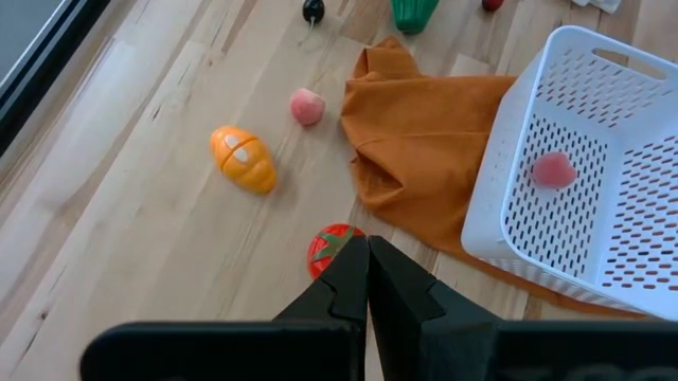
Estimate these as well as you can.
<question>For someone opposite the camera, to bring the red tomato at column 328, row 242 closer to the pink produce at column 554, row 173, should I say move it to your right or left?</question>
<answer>left</answer>
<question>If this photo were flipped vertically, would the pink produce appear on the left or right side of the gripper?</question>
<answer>right</answer>
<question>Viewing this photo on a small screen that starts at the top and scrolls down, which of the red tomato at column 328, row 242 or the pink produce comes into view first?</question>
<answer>the pink produce</answer>
